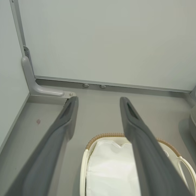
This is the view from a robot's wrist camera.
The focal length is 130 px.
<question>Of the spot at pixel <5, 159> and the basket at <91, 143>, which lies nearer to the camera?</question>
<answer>The basket at <91, 143>.</answer>
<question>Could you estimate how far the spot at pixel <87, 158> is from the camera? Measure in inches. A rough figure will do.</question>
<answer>15 in.</answer>
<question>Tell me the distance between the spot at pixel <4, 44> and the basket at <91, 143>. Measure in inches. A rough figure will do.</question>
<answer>15 in.</answer>
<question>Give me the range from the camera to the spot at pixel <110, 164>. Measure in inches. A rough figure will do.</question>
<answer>18 in.</answer>
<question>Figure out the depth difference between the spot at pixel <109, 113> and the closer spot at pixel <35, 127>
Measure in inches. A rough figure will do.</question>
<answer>5 in.</answer>
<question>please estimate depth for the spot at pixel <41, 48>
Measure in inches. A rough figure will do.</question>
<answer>23 in.</answer>
